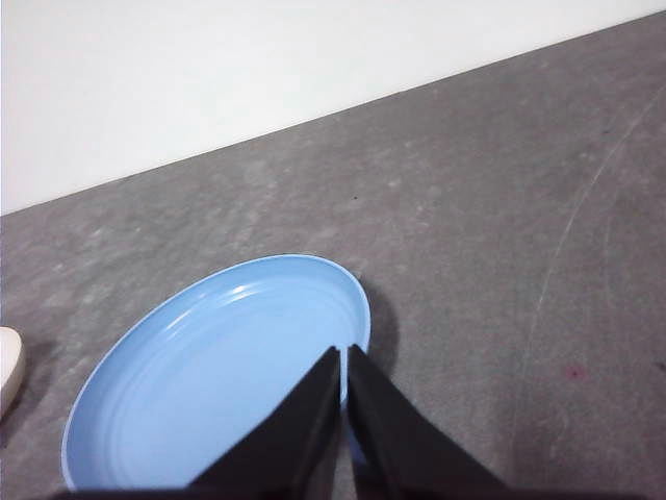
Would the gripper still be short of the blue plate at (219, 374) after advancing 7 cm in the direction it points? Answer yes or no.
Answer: Yes.
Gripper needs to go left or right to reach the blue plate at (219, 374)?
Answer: left
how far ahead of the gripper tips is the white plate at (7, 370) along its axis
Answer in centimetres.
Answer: 20.5
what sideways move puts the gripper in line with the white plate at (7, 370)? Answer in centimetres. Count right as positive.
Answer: -26.2
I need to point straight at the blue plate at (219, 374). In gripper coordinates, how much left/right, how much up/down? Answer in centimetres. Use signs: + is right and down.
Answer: (-8.1, 11.7)
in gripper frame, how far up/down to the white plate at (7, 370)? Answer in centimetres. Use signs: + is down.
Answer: 15.0
